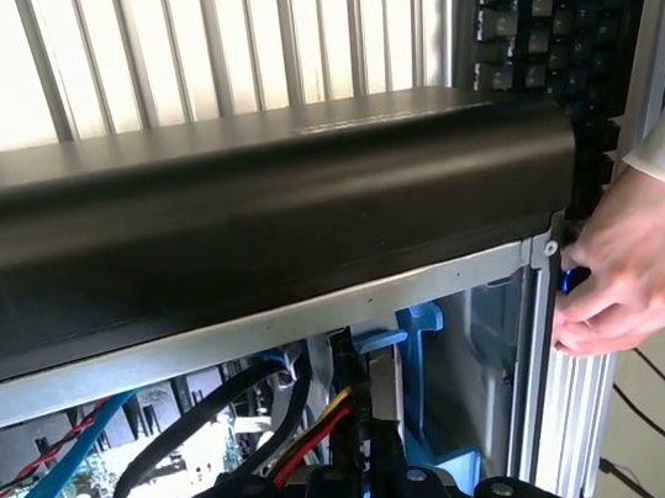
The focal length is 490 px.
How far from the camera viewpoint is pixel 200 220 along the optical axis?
107 mm

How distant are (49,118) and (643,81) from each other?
0.406 meters

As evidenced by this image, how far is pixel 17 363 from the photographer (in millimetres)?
101

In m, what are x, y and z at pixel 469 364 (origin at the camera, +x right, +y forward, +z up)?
(0.059, 0.209, -0.050)

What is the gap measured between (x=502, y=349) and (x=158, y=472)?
232 millimetres

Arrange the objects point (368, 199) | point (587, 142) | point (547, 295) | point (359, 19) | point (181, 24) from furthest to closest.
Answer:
1. point (587, 142)
2. point (359, 19)
3. point (181, 24)
4. point (547, 295)
5. point (368, 199)

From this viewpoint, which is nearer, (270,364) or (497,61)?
(270,364)

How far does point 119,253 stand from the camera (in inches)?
4.01

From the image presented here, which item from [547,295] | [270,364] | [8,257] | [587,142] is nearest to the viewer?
[8,257]

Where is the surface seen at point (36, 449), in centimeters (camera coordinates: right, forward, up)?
(-11.9, 19.0, -8.0)

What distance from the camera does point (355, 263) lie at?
0.408 feet

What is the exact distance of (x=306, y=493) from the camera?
0.093 meters

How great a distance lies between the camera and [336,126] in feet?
0.422

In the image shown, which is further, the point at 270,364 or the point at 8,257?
the point at 270,364

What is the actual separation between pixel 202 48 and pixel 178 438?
0.627 feet

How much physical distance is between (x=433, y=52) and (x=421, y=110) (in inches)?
7.23

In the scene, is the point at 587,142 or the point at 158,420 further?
the point at 587,142

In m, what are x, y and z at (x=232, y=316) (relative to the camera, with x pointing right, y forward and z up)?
(-0.024, 0.117, -0.016)

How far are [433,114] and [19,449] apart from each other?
198 mm

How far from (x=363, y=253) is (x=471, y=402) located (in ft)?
0.405

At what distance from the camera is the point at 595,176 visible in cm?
34.5

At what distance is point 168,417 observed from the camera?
0.207m

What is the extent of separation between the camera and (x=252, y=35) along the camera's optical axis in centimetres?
25.8
